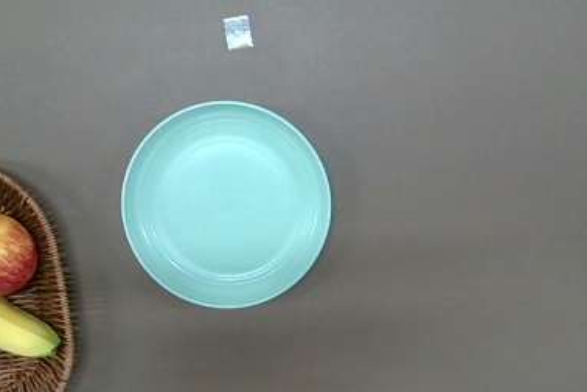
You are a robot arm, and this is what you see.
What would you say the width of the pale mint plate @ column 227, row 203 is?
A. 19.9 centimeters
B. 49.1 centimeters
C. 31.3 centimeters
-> A.
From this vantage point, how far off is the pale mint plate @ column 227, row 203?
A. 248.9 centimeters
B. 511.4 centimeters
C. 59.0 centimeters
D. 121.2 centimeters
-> C.
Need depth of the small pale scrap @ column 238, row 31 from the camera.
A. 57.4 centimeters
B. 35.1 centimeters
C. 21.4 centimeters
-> A.
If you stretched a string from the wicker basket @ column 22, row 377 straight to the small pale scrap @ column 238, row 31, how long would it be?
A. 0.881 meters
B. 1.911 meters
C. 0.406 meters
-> C.
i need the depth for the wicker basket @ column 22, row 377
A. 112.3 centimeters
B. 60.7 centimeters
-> B.
